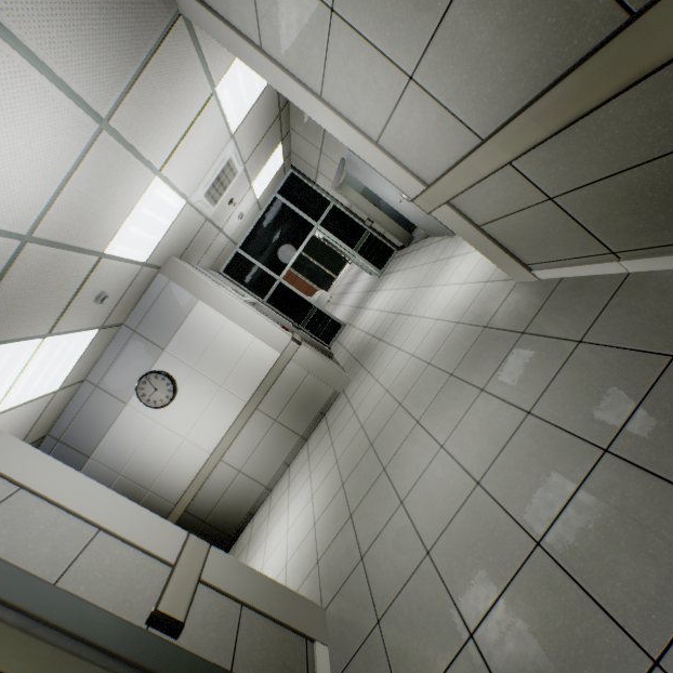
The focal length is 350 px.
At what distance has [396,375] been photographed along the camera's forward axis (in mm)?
4019

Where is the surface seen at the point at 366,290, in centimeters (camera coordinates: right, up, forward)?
(80, 125, 940)

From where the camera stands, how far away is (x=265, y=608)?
87.9 inches

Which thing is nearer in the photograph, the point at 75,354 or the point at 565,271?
the point at 565,271

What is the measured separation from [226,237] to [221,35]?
492cm

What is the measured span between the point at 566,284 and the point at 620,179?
101cm

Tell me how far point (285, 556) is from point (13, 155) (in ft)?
13.2

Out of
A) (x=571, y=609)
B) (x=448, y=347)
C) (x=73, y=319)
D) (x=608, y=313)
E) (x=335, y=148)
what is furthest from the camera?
(x=335, y=148)

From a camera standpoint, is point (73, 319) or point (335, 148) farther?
point (335, 148)

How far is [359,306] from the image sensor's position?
28.8 ft

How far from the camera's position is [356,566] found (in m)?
2.53

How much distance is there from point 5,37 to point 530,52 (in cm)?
237

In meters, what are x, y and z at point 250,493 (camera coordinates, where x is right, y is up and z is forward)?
(-1.39, -2.54, 5.59)

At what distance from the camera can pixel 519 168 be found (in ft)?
5.98

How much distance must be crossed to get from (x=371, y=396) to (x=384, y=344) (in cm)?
106

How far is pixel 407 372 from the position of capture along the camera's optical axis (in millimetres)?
3812

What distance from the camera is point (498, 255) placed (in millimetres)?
2767

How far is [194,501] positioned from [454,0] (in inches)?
249

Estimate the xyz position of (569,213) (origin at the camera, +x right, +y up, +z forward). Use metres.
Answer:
(1.27, 0.67, 1.90)

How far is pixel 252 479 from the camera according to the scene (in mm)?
5571

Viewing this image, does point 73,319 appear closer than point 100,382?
Yes

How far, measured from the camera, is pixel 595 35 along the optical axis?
1.10 meters

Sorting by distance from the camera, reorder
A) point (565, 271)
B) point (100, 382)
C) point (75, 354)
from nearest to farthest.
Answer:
point (565, 271) → point (75, 354) → point (100, 382)
